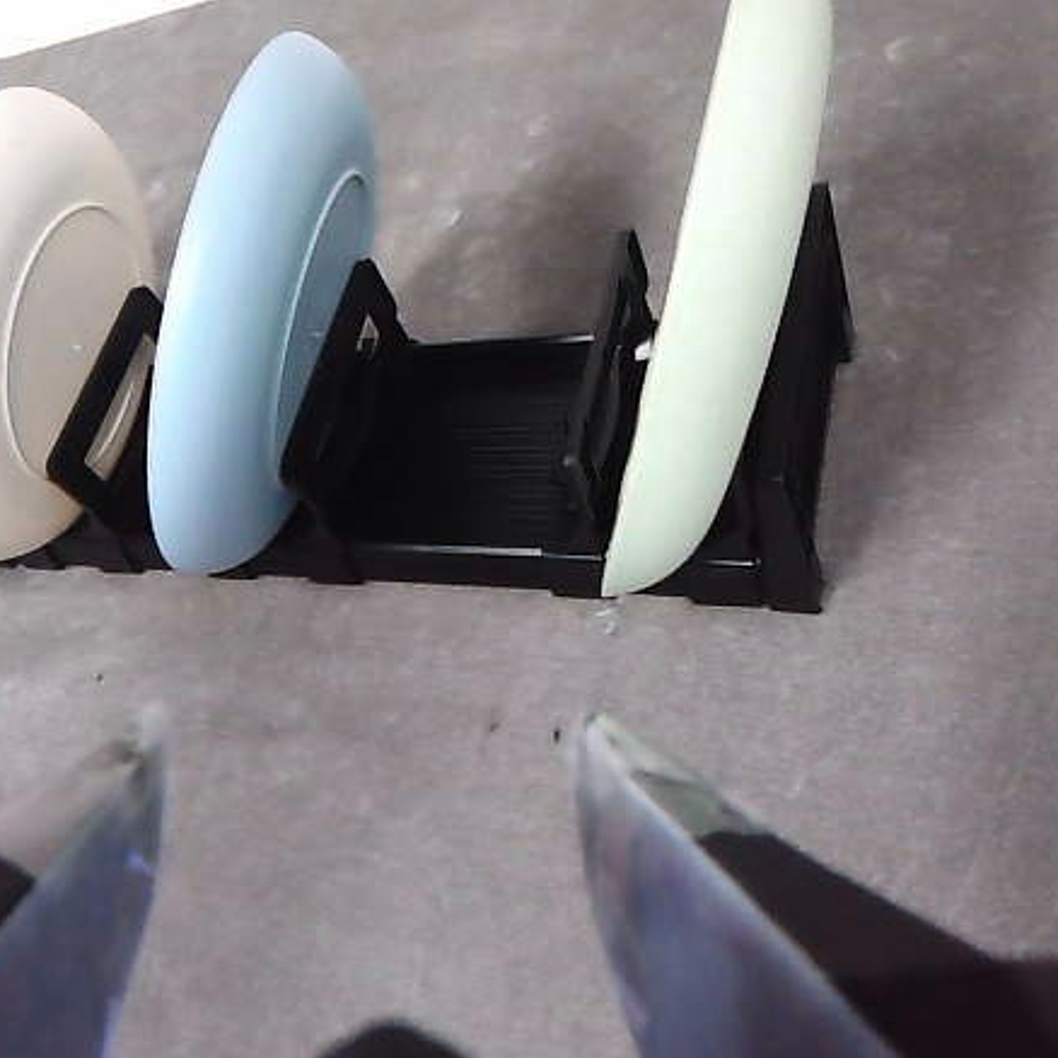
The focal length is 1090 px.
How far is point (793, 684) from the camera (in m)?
0.353
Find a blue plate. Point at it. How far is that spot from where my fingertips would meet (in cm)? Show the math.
Where the fingertips would meet: at (373, 745), depth ≈ 13.4 cm
Blue plate: at (283, 206), depth ≈ 32.8 cm
Ahead = object depth - fingertip depth = 32.8 - 13.4 = 19.4 cm
Right of the fingertips ≈ -2.7 cm
Down from the fingertips ≈ -12.5 cm
Distance = √(ahead² + right² + down²) = √(19.4² + (-2.7)² + (-12.5)²) = 23.2 cm
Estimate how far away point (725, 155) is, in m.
0.237
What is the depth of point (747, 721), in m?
0.354
